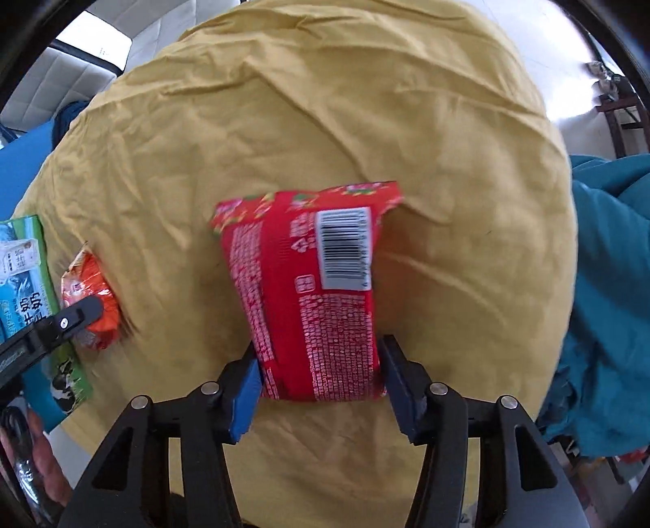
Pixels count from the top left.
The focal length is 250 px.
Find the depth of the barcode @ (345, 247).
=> 3.3 in
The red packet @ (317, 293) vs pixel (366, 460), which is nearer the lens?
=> the red packet @ (317, 293)
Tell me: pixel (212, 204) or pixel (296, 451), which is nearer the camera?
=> pixel (212, 204)
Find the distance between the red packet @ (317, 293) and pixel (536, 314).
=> 4.8 in
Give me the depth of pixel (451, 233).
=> 3.8 in
